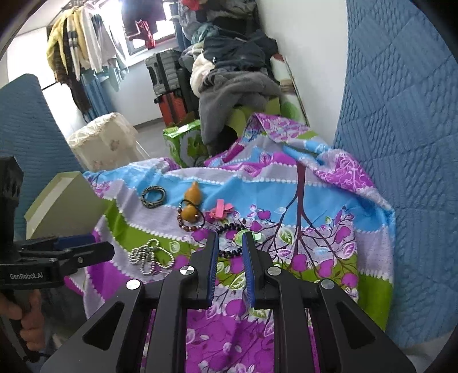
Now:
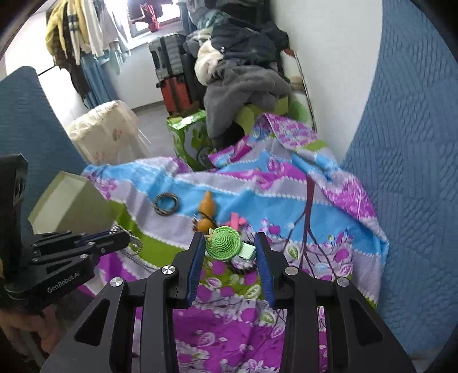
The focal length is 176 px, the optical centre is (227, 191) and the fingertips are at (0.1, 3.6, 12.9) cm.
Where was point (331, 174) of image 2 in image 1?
[321, 155]
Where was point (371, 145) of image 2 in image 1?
[357, 115]
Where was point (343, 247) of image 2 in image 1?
[343, 225]
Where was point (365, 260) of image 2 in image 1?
[370, 237]
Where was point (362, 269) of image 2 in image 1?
[369, 247]
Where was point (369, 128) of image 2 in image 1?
[352, 100]
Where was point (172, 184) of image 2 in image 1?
[161, 178]
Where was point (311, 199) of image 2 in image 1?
[302, 182]
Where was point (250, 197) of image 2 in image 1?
[237, 184]
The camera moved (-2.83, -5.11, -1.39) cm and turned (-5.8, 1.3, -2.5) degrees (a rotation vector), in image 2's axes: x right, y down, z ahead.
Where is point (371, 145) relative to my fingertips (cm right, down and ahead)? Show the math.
Same point in image 1: (357, 115)
Lens distortion: too large to triangulate
Depth ~ 19.5 cm
Right of the camera ~ 22.2 cm
Down from the camera ~ -7.1 cm
Offset = (right, down, depth) - fingertips = (22.2, -7.1, 19.5) - (0.1, 3.6, 12.9) = (22.1, -10.7, 6.6) cm
Would closing now pinch that exact spot? no
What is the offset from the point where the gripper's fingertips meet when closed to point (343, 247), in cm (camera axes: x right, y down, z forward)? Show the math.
Same point in image 1: (343, 225)
Lens distortion: too large to triangulate
Depth ~ 20.8 cm
Right of the camera ~ 17.0 cm
Down from the camera ~ 8.2 cm
Offset = (right, down, depth) - fingertips = (17.0, 8.2, 20.8) - (0.1, 3.6, 12.9) = (16.9, 4.6, 7.9) cm
Would closing now pinch that exact spot? no
